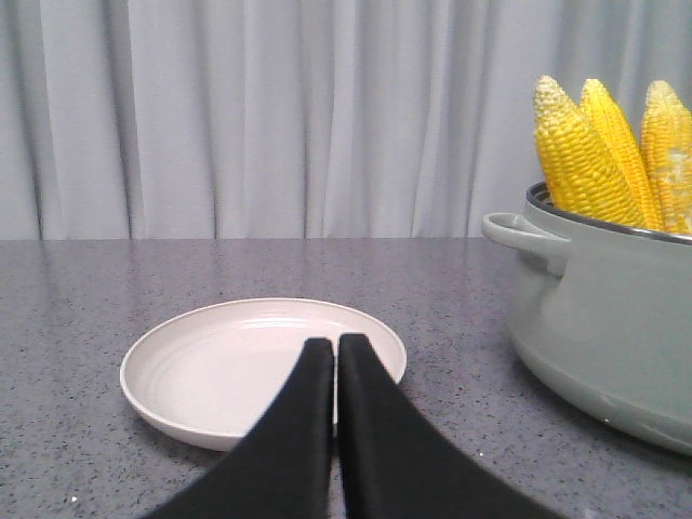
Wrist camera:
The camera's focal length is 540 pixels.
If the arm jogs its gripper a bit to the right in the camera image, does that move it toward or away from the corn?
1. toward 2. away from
1. toward
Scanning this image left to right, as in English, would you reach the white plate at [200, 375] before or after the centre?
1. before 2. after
1. before
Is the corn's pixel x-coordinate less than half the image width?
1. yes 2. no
2. no
